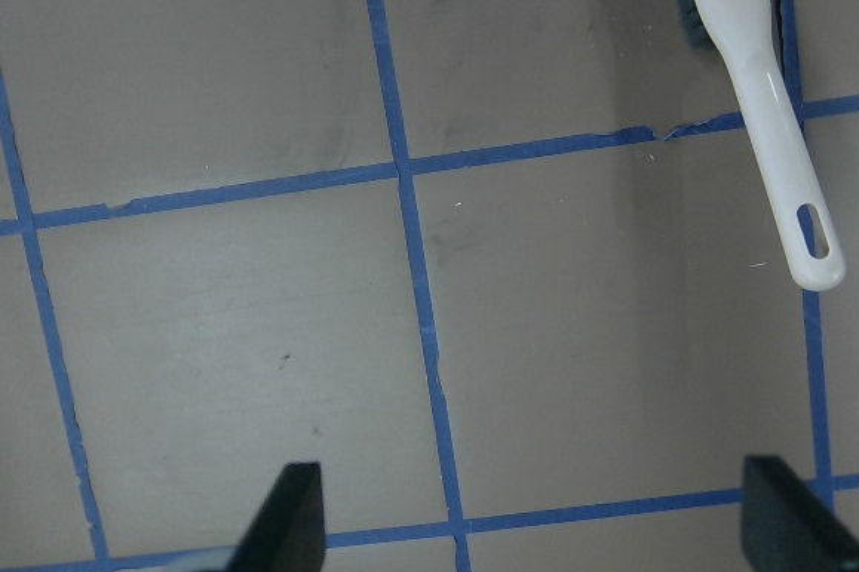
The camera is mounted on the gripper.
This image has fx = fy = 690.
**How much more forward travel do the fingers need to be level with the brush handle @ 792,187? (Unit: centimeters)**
18.1

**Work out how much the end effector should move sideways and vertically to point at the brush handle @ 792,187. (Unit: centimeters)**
right: 14.1 / up: 6.0

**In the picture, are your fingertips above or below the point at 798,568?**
above

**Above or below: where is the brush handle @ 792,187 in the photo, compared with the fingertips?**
above

